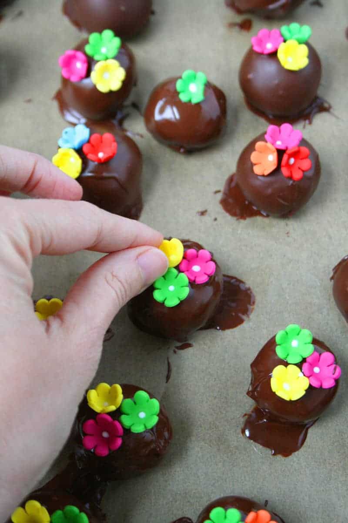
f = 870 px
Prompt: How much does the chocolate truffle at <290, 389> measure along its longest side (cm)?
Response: 4.3 cm

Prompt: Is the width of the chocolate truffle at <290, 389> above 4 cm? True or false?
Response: False

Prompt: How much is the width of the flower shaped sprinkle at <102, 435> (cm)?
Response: 1.3 cm

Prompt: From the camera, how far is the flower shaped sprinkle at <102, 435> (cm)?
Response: 28.3 cm

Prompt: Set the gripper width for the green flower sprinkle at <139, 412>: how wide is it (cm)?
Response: 1.3 cm

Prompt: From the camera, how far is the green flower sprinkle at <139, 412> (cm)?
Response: 28.5 cm

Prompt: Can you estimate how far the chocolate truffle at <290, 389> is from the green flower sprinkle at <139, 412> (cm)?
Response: 5.0 cm

